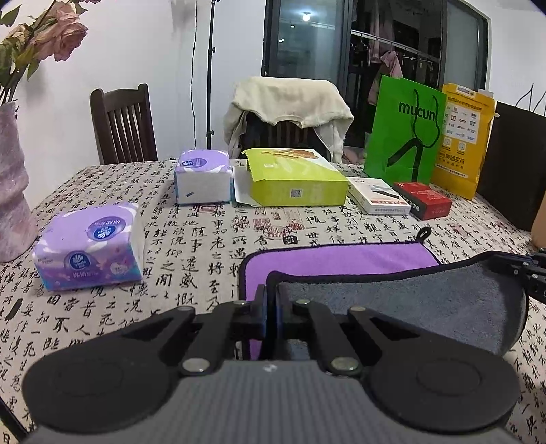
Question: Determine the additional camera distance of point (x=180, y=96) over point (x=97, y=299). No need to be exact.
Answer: Approx. 122 cm.

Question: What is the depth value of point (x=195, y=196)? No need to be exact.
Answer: Approx. 42 cm.

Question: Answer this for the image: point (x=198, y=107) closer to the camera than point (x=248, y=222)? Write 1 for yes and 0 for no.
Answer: 0

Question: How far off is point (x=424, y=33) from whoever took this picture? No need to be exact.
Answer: Approx. 223 cm.

